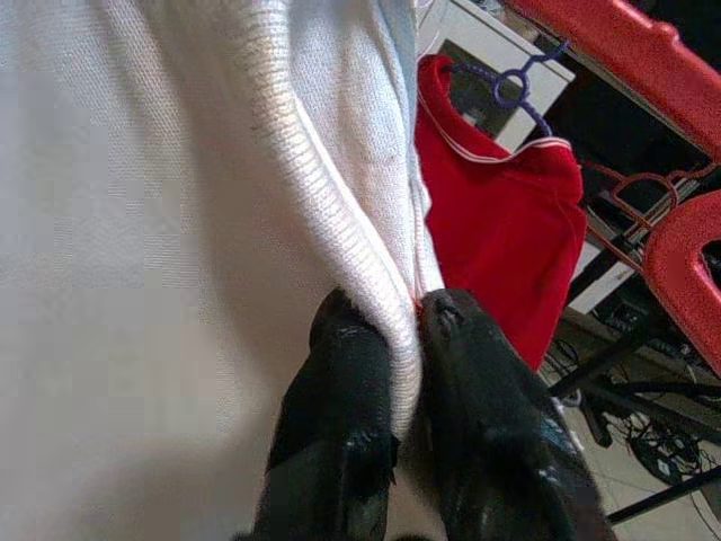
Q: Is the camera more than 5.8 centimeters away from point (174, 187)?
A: yep
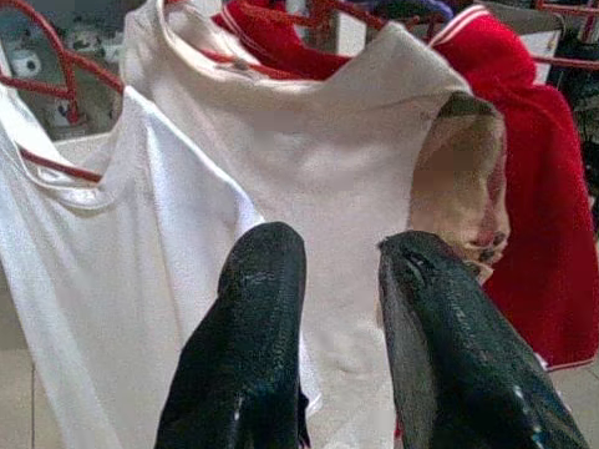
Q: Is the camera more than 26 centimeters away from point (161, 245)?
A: yep
